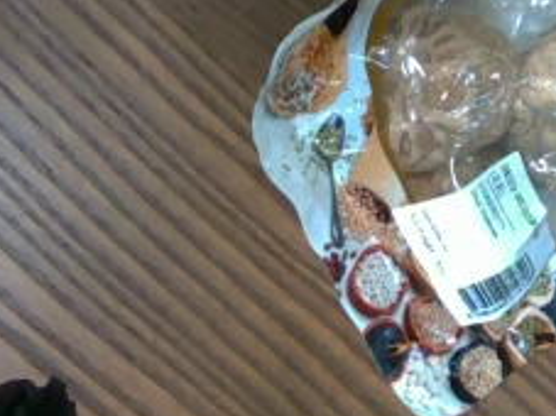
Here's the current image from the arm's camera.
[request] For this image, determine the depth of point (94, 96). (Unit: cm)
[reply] About 23.7 cm.
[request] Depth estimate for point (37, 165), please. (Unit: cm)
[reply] About 24.1 cm.
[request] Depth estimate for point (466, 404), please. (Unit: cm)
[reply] About 24.5 cm.
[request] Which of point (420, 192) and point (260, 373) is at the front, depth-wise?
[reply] Point (420, 192).
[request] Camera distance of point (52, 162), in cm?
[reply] About 24.1 cm.
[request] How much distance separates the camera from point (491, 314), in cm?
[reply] About 23.0 cm.
